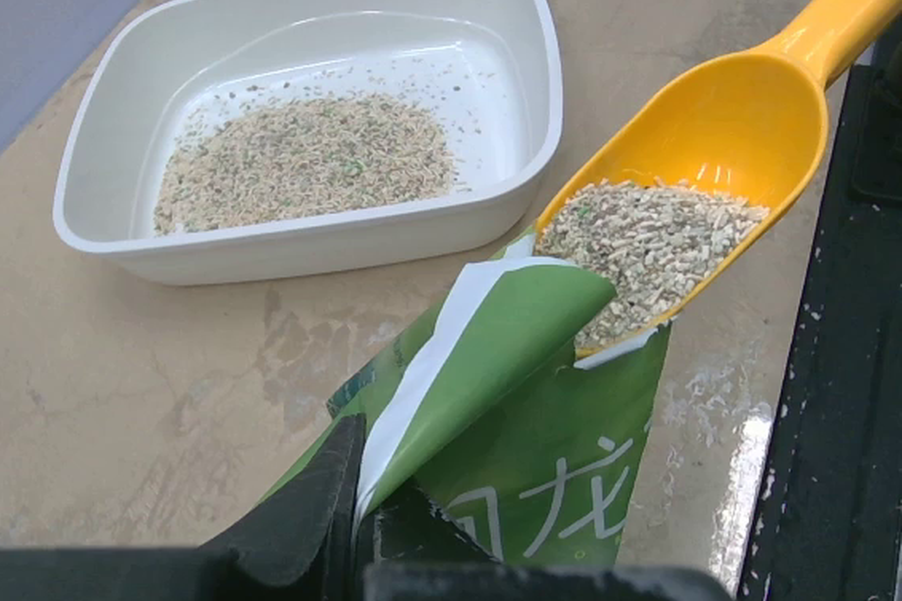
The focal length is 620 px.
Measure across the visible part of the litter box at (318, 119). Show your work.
Actual size ≈ 35.8 cm
Edge pixels: (62, 162), (560, 79)
Apparent size = √((560 - 62)² + (162 - 79)²) = 505 px
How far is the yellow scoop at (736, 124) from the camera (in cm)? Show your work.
Actual size ≈ 5.6 cm
Edge pixels: (685, 73), (802, 191)
Apparent size = √((802 - 685)² + (191 - 73)²) = 166 px
Depth = focal length · actual size / apparent size = 620 · 5.6 / 166 = 20.9 cm
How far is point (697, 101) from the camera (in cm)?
21.6
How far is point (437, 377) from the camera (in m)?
0.106
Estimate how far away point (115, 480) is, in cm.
40.8
